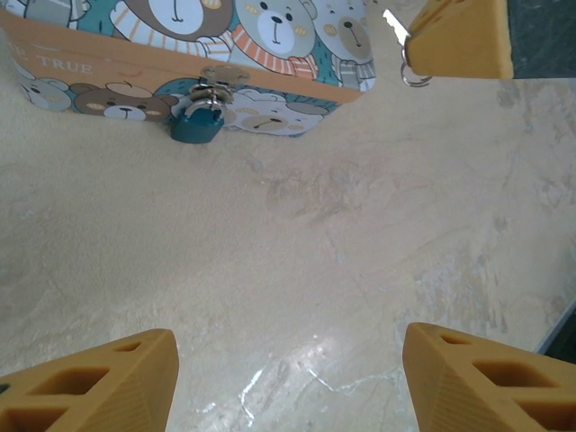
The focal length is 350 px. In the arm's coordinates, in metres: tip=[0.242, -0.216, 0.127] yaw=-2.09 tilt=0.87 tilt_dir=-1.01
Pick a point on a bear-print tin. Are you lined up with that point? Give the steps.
Bear-print tin: pixel (108, 63)
Going straight down, the gripper lands at: (184, 327)
Error right in the picture ≈ -0.056 m
Error up in the picture ≈ 0.108 m
Picture right, in the arm's axes = (cos(yaw), sin(yaw)) = (cos(-2.09), sin(-2.09)) = (-0.496, -0.868)
Picture up, in the arm's axes = (-sin(yaw), cos(yaw)) = (0.868, -0.496)
Move = error right · picture right + error up · picture up = -0.056 · (-0.496, -0.868) + 0.108 · (0.868, -0.496) = (0.122, -0.005) m
Goal = tip + move = (0.242, -0.216) + (0.122, -0.005) = (0.364, -0.221) m
Distance to move = √(0.122² + (-0.005)²) = 0.122 m
Lined up (within 0.02 m)? 0.122 ≥ 0.02, so no
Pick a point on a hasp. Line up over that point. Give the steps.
Hasp: pixel (220, 76)
Going straight down, the gripper lands at: (184, 327)
Error right in the picture ≈ -0.009 m (as if seen from straight overhead; perspective puts the point's pixel right of the landing spot)
Error up in the picture ≈ 0.112 m
Picture right, in the arm's axes = (cos(yaw), sin(yaw)) = (cos(-2.09), sin(-2.09)) = (-0.496, -0.868)
Picture up, in the arm's axes = (-sin(yaw), cos(yaw)) = (0.868, -0.496)
Move = error right · picture right + error up · picture up = -0.009 · (-0.496, -0.868) + 0.112 · (0.868, -0.496) = (0.102, -0.048) m
Goal = tip + move = (0.242, -0.216) + (0.102, -0.048) = (0.344, -0.264) m
Distance to move = √(0.102² + (-0.048)²) = 0.113 m
Lined up already (within 0.02 m)? 0.113 ≥ 0.02, so no
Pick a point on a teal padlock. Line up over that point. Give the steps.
Teal padlock: pixel (196, 124)
Going straight down, the gripper lands at: (184, 327)
Error right in the picture ≈ -0.010 m (as if seen from straight overhead; perspective puts the point's pixel right of the landing spot)
Error up in the picture ≈ 0.107 m
Picture right, in the arm's axes = (cos(yaw), sin(yaw)) = (cos(-2.09), sin(-2.09)) = (-0.496, -0.868)
Picture up, in the arm's axes = (-sin(yaw), cos(yaw)) = (0.868, -0.496)
Move = error right · picture right + error up · picture up = -0.010 · (-0.496, -0.868) + 0.107 · (0.868, -0.496) = (0.098, -0.044) m
Goal = tip + move = (0.242, -0.216) + (0.098, -0.044) = (0.340, -0.260) m
Distance to move = √(0.098² + (-0.044)²) = 0.107 m
Lined up already (within 0.02 m)? 0.107 ≥ 0.02, so no
